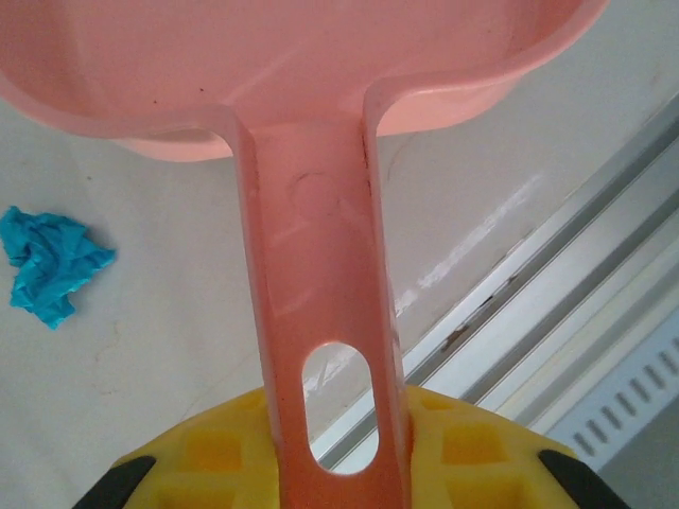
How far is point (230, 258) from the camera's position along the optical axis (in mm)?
200

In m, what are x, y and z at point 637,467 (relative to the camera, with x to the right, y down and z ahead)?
(0.172, 0.124, 0.239)

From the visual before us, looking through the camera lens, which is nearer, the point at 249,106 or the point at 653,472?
the point at 249,106

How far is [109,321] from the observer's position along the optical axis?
19.7 centimetres

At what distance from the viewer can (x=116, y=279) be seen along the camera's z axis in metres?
0.195

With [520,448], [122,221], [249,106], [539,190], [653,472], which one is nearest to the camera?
[520,448]

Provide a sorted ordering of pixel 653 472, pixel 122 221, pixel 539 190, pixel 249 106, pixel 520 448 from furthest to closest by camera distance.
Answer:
pixel 653 472 → pixel 539 190 → pixel 122 221 → pixel 249 106 → pixel 520 448

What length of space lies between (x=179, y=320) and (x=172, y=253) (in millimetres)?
32

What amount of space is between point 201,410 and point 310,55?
17.2 centimetres

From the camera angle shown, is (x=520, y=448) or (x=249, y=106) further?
(x=249, y=106)

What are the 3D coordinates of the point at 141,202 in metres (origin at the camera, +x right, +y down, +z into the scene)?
(-0.092, -0.024, 0.193)

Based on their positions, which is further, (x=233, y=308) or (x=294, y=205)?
(x=233, y=308)

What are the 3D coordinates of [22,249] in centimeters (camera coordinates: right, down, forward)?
(-13.1, -0.2, 17.0)

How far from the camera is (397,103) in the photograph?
2.96 inches

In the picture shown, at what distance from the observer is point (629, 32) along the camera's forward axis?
211 millimetres

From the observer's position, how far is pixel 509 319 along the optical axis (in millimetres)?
220

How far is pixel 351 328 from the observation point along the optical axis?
78 millimetres

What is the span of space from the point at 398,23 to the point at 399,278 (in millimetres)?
123

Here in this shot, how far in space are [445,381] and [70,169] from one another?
0.209m

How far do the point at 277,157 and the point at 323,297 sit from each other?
0.028m

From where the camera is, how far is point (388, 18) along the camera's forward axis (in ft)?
0.371

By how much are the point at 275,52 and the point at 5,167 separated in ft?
0.499

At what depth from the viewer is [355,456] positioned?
217 millimetres
